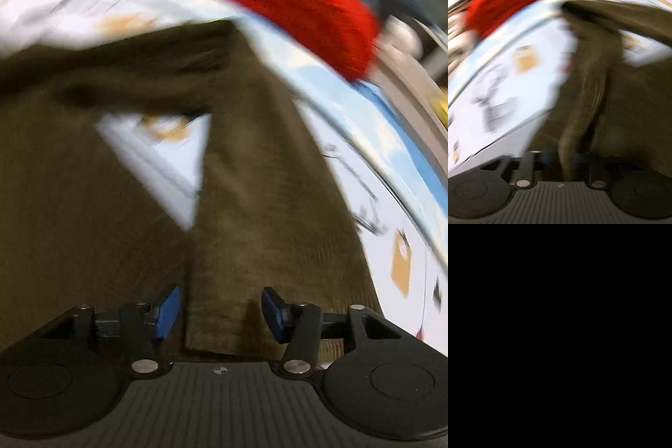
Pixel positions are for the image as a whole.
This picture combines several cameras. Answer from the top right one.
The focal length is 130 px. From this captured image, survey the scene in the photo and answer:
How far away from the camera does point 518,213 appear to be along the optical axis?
0.125 feet

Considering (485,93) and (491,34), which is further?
(491,34)

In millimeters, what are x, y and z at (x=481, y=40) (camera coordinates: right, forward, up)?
(-449, 545, 411)

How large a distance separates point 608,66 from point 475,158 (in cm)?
35.8

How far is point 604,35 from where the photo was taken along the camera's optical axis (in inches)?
8.43

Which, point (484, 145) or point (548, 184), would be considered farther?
point (484, 145)

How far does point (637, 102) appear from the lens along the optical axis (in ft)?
0.505

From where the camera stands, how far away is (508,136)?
239mm

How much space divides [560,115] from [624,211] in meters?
0.161

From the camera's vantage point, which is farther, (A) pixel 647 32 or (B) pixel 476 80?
(B) pixel 476 80

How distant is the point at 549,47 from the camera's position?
11.23 inches

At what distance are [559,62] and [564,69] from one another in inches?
1.08

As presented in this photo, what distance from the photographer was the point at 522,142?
22.2 centimetres

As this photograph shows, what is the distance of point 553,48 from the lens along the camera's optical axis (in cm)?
27.8

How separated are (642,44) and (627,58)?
0.215 ft

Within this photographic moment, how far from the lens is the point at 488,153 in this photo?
0.246 metres

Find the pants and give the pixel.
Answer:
(587, 103)

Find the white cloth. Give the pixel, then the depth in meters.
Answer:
(499, 82), 0.312 meters

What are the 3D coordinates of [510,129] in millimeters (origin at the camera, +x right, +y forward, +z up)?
(-98, 241, -35)
